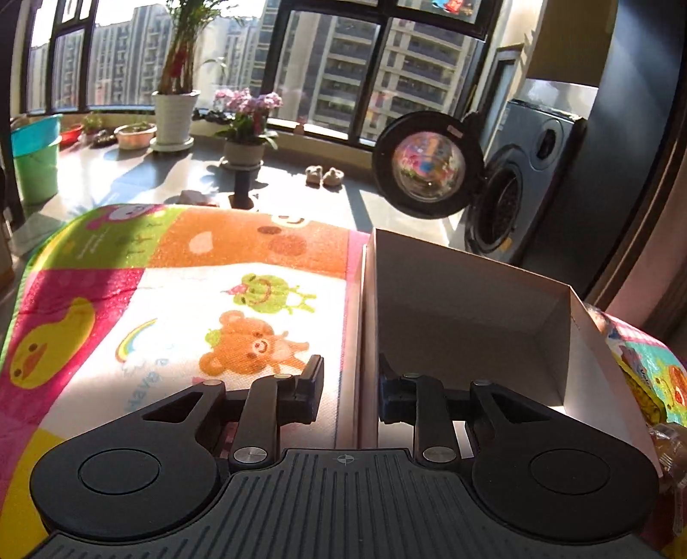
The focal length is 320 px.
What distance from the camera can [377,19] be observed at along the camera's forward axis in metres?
1.553

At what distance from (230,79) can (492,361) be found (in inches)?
96.29

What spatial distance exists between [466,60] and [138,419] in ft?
7.957

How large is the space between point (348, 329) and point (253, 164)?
6.068 ft

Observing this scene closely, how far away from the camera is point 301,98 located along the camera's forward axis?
201.5cm

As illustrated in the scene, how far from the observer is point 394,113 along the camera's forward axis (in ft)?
6.640

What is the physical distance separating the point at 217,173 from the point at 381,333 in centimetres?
180.1

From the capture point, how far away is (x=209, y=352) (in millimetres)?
193

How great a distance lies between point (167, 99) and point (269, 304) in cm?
203.4

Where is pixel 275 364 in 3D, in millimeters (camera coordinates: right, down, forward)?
(-44, 52, 196)

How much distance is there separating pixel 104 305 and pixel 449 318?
1.065ft

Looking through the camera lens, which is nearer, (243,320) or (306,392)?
(306,392)

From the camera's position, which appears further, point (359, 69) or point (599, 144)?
point (359, 69)

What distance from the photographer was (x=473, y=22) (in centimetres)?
127.8

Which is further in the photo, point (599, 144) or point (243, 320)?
point (599, 144)

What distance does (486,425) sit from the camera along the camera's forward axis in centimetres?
7.1

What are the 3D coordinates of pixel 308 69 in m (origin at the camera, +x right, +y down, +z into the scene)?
(-0.249, -1.474, 1.869)

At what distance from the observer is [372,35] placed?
1659 mm

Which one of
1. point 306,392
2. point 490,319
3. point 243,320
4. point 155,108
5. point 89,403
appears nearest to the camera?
point 306,392

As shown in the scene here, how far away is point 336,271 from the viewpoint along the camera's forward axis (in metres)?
0.291

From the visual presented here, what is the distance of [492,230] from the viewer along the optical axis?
120.6cm

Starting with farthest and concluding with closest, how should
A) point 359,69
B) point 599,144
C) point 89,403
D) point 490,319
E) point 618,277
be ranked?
point 359,69
point 599,144
point 618,277
point 490,319
point 89,403

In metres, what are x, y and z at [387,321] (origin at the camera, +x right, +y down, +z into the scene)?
(0.034, 0.031, 0.252)
